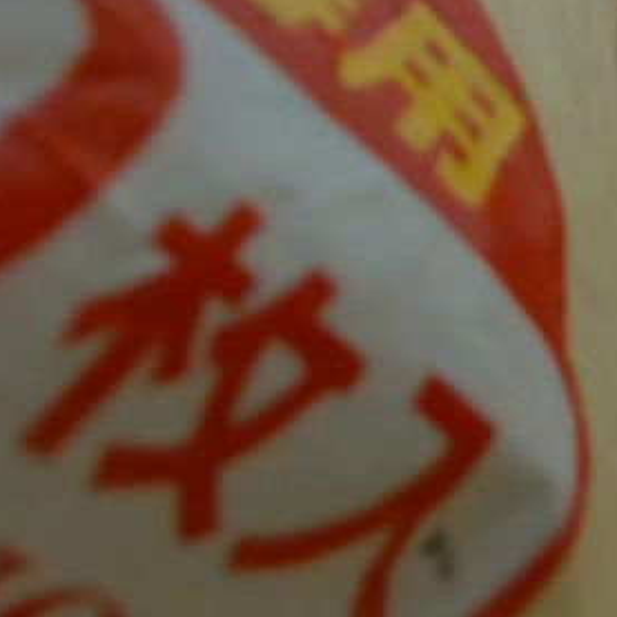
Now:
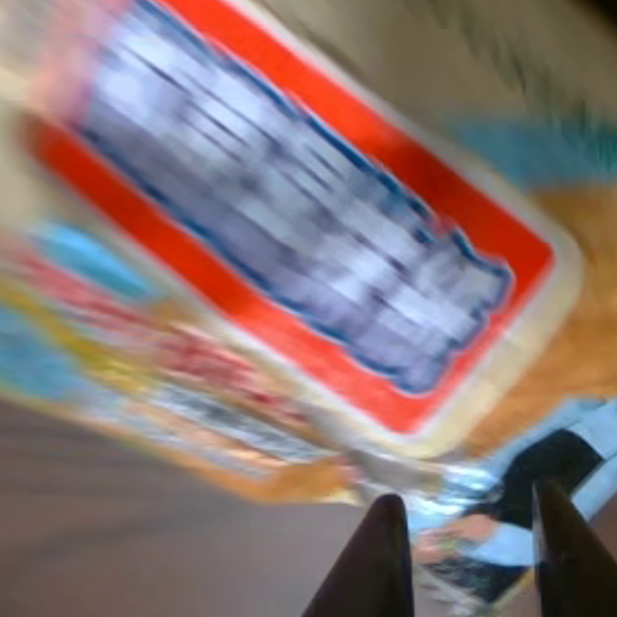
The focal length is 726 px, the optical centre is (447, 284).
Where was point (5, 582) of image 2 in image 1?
out of view
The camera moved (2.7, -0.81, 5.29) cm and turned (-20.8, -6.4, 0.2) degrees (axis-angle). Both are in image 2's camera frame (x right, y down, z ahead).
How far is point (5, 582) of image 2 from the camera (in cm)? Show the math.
Match in image 1: out of view, so can't triangulate
Depth: about 22.4 cm
